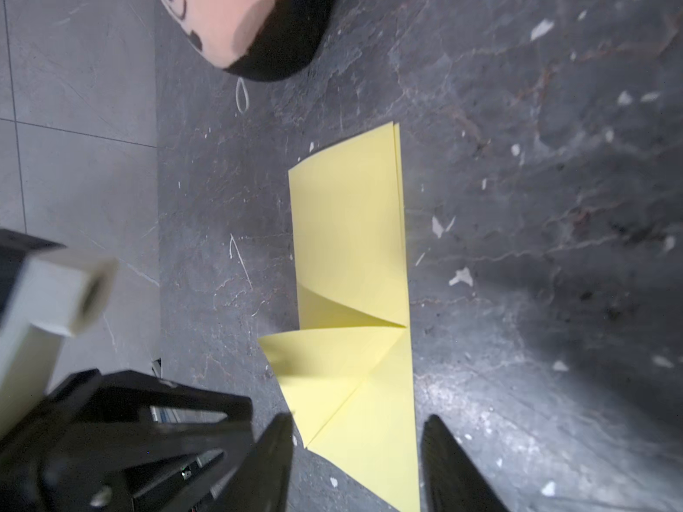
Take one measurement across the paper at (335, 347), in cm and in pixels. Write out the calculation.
True span ≈ 20.0 cm
Edge pixels: (324, 150), (342, 470)
Span in pixels = √((342 - 324)² + (470 - 150)²) = 321 px
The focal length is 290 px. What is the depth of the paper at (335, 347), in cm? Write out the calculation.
Depth = focal length · true span / span in pixels = 290 · 20.0 / 321 = 18.1 cm
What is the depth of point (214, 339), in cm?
36.0
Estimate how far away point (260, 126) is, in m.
0.250
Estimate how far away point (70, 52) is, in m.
0.490
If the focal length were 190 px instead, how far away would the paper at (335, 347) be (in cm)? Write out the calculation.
Depth = focal length · true span / span in pixels = 190 · 20.0 / 321 = 11.8 cm
